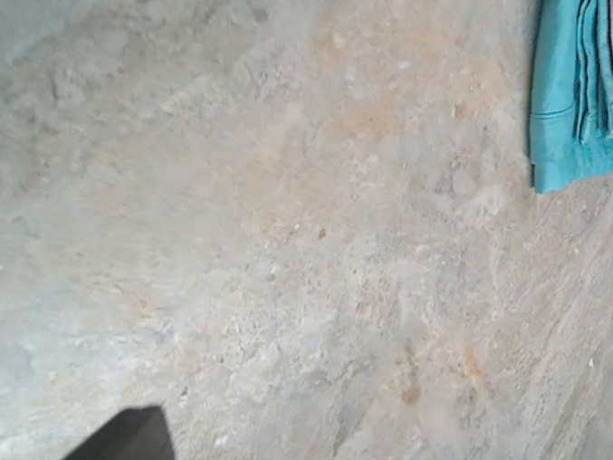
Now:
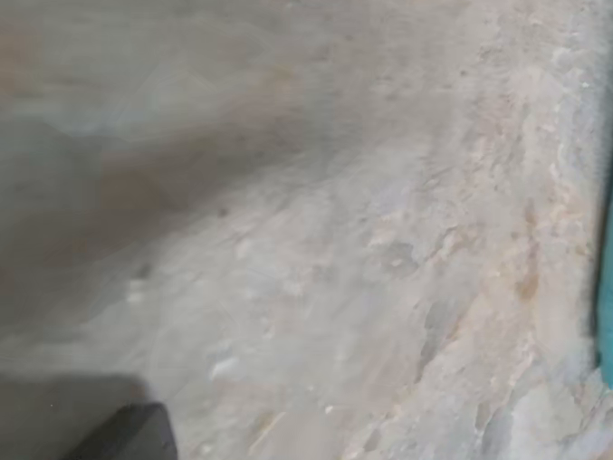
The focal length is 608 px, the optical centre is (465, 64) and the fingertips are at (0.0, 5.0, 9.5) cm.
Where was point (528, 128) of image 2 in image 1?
[402, 295]
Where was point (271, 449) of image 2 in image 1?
out of view
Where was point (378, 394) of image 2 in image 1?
out of view
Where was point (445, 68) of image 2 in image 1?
[343, 271]
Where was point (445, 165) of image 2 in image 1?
[345, 324]
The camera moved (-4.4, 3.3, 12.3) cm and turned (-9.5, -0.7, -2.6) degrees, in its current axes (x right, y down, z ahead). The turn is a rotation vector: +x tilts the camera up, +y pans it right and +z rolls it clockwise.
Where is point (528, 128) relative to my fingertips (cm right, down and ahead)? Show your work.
Match in image 1: (402, 295)
Lens distortion: small
Without the rotation = (402, 295) rotated by (9.5, 0.7, 2.6) degrees = (405, 183)
Disparity in x = 405 - 528 = -123 px
Pixels from centre = 405 - 465 = -60 px
Depth = (focal length * move right - pixels from centre * move ahead) / disparity = (608 * (-4.4) - (-60) * 12.3) / (-123) = (-2675.2 - (-738)) / (-123) = -1937.2 / (-123) = 15.7 cm
Right of the camera = (x - centre x) * depth / focal length = (528 - 465) * 15.7 / 608 = 1.6 cm
Down from the camera = (y - centre y) * depth / focal length = (128 - 64) * 15.7 / 608 = 1.7 cm
From the fingertips = (right, down, depth) - fingertips = (1.6, 1.7, 15.7) - (0.0, 5.0, 9.5) = (1.6, -3.3, 6.2) cm
Between the fingers? no
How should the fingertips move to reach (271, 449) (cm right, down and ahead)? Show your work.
Match in image 1: out of view, so can't triangulate
Depth ~ 11.5 cm
Right of the camera ~ -3.7 cm
Down from the camera ~ 6.8 cm
From the fingertips = (right, down, depth) - fingertips = (-3.7, 6.8, 11.5) - (0.0, 5.0, 9.5) = (-3.7, 1.8, 2.0) cm
Between the fingers? no
